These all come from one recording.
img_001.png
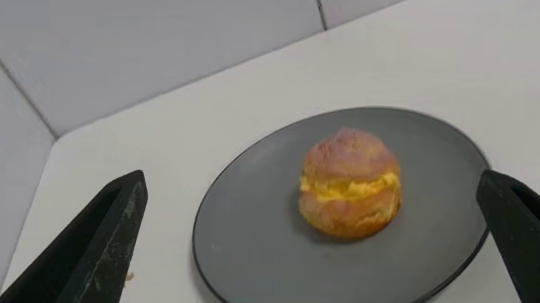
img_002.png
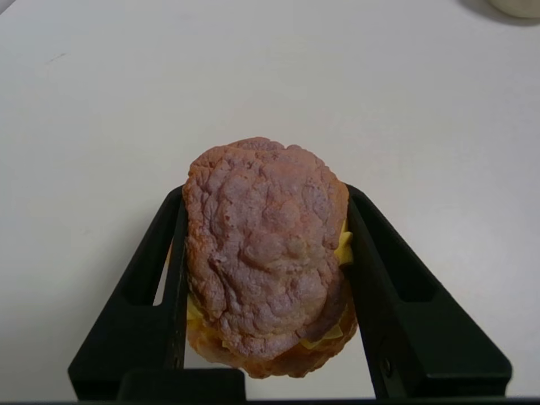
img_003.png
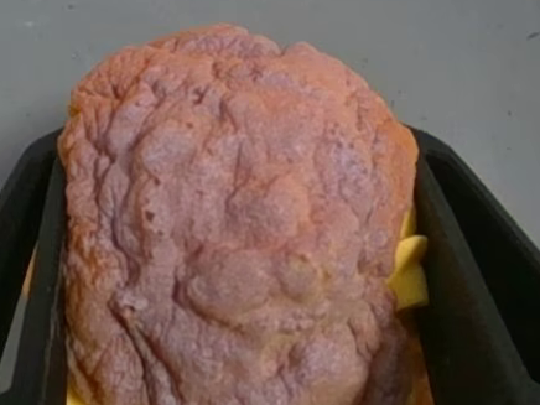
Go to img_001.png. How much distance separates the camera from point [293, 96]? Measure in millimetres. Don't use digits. five hundred eight millimetres
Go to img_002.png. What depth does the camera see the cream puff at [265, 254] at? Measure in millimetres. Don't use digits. ninety millimetres
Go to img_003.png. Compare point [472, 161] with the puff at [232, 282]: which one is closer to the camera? the puff at [232, 282]
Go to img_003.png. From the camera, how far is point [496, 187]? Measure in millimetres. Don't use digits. one hundred seventy-four millimetres
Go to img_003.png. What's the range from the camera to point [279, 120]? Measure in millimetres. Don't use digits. one hundred millimetres
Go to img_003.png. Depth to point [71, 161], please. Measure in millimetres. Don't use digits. one hundred three millimetres
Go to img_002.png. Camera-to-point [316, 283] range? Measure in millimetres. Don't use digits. ninety-five millimetres
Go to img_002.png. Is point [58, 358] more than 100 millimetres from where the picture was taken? yes
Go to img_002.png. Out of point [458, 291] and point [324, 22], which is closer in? point [458, 291]
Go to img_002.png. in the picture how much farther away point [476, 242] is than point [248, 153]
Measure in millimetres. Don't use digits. ninety-seven millimetres
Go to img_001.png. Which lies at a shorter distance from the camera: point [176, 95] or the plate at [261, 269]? the plate at [261, 269]
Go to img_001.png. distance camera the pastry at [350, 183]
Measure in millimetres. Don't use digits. two hundred eighty-nine millimetres
